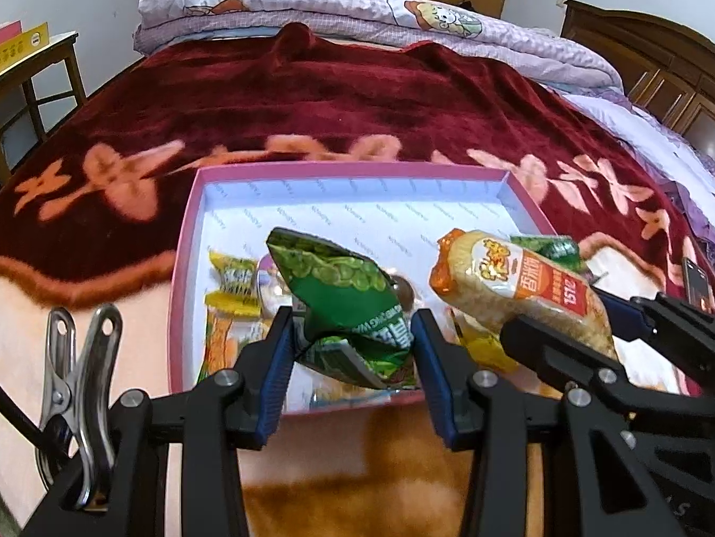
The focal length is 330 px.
The span of the green snack bag @ (x=352, y=333) from edge to edge is 3.4 cm.
The green snack bag @ (x=352, y=333) is at a depth of 9.6 cm.
